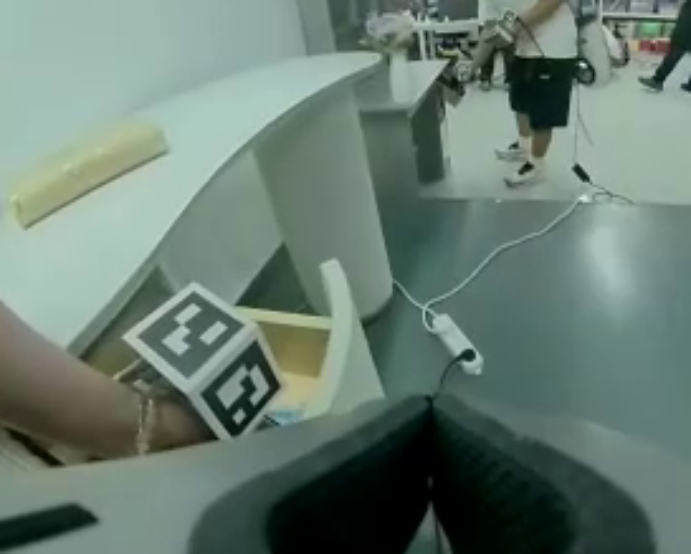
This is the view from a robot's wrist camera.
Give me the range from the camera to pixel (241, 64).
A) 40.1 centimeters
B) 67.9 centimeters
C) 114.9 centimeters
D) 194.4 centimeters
C

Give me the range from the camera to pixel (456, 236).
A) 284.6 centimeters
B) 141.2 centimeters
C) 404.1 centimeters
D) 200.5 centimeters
B

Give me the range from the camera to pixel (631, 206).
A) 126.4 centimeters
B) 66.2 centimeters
A

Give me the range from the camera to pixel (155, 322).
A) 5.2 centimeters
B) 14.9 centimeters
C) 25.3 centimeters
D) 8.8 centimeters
C

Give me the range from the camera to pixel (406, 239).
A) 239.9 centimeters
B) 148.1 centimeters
B

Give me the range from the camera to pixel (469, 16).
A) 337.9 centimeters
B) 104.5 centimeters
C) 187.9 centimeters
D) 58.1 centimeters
A

